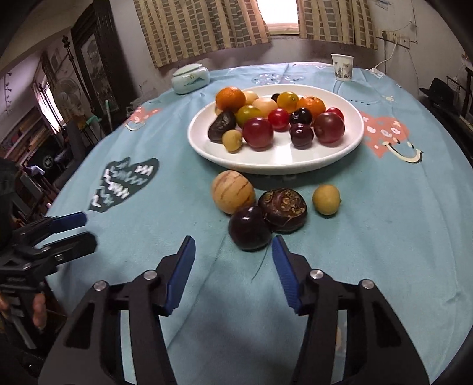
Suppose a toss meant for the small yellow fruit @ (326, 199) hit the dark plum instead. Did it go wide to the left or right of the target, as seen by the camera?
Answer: left
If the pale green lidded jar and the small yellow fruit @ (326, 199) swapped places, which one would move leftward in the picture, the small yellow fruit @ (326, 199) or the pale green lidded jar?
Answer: the small yellow fruit
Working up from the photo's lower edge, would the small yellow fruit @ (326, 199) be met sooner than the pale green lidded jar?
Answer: yes
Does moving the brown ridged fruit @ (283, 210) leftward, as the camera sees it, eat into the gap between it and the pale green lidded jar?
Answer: yes
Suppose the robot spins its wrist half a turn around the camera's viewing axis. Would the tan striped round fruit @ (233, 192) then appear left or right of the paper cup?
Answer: right
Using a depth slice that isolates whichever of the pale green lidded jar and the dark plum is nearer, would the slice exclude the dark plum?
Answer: no
